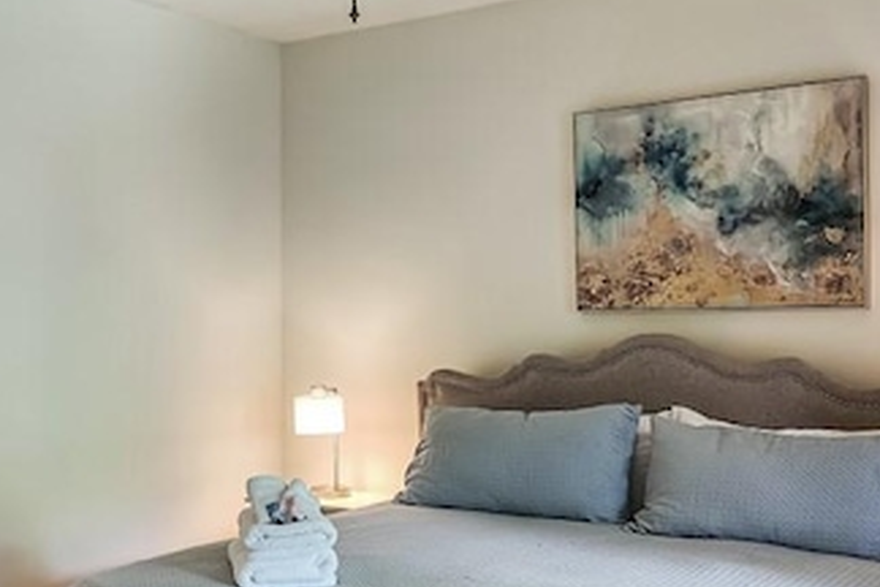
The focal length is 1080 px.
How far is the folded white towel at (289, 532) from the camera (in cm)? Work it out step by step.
Edges: (239, 529), (336, 529)
Physical span ≈ 23.8 cm
Apparent span = 336 - 239 = 97 px
Depth = focal length × physical span / apparent span = 1080 × 23.8 / 97 = 265.0 cm
